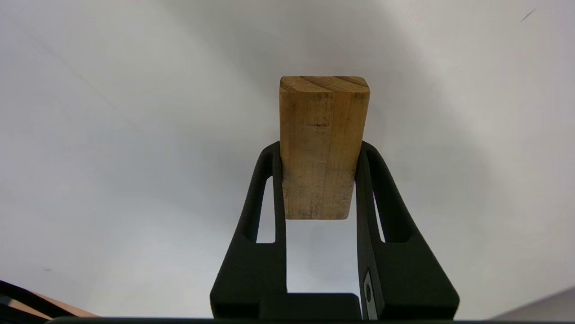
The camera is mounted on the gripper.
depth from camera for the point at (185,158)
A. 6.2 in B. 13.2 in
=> A. 6.2 in
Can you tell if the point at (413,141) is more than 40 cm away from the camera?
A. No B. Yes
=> A. No
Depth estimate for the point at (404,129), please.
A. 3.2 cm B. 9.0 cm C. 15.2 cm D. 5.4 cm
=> C. 15.2 cm
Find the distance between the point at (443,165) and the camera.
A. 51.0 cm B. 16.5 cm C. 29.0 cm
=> B. 16.5 cm
